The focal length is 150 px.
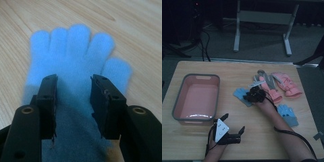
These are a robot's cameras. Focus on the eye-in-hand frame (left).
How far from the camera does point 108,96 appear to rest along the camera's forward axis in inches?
2.93

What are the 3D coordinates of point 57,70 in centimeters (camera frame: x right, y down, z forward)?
(-1.7, -0.7, 10.3)

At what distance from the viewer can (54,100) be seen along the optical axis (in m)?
0.077

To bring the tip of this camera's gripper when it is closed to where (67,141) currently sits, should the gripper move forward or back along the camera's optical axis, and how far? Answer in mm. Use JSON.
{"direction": "back", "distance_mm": 30}

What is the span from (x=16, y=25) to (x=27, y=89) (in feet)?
0.256

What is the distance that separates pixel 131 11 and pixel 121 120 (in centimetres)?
13.1

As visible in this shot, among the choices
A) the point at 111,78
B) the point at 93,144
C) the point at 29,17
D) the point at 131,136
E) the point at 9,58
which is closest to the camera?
the point at 131,136

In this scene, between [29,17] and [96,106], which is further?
[29,17]

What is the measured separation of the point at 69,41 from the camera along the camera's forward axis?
0.394 feet

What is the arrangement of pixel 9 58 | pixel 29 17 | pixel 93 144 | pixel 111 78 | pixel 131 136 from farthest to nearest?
pixel 29 17
pixel 9 58
pixel 111 78
pixel 93 144
pixel 131 136

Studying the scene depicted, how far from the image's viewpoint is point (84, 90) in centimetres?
9.8

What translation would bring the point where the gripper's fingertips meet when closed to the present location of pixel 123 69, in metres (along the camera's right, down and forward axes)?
(0.040, -0.015, 0.005)

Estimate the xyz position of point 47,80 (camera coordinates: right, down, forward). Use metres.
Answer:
(-0.021, -0.001, 0.089)

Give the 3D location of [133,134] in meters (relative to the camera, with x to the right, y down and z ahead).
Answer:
(0.020, 0.021, 0.060)

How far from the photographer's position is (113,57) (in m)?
0.122

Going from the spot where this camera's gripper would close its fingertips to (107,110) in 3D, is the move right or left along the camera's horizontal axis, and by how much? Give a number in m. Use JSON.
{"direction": "right", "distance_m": 0.020}

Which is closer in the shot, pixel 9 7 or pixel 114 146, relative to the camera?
pixel 114 146

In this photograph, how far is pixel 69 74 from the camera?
102 mm

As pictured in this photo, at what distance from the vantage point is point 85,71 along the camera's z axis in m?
0.103

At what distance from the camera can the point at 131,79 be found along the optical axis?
4.79 inches

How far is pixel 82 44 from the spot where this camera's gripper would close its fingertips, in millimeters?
37

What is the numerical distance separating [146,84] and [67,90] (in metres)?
0.067

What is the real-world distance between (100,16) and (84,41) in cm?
5.3

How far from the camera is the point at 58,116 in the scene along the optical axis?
90mm

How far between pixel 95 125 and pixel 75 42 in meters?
0.067

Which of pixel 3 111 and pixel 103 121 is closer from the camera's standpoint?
pixel 103 121
